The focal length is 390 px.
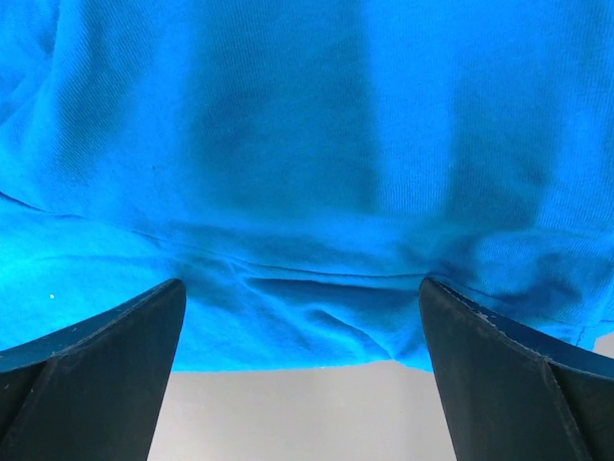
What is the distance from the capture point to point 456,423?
11.3 cm

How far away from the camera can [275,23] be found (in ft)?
0.35

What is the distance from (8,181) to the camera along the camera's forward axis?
0.408 feet

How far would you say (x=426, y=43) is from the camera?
0.348ft

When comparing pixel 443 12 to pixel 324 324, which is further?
pixel 324 324

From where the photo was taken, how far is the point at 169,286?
0.14 m

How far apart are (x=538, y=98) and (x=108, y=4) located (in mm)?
122

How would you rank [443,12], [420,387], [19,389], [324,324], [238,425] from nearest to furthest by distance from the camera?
[19,389] < [443,12] < [324,324] < [420,387] < [238,425]

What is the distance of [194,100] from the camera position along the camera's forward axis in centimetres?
11.6

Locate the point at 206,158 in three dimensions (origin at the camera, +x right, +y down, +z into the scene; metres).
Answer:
(-0.031, -0.022, 0.121)

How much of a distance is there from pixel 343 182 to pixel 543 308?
0.278 feet

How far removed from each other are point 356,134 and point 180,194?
5.8 centimetres

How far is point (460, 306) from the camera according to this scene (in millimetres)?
113

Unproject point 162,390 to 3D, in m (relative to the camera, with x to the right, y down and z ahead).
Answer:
(-0.047, 0.052, 0.126)

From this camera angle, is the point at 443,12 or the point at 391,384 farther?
the point at 391,384

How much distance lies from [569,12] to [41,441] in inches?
5.96

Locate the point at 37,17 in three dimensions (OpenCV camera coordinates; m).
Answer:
(-0.079, -0.062, 0.115)

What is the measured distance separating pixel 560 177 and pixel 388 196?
0.05 m

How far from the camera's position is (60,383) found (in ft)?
0.24

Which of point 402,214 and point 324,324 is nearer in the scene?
point 402,214

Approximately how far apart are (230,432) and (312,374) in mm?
68

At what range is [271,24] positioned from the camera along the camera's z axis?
10.8 centimetres

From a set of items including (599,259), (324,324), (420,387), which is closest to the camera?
(599,259)
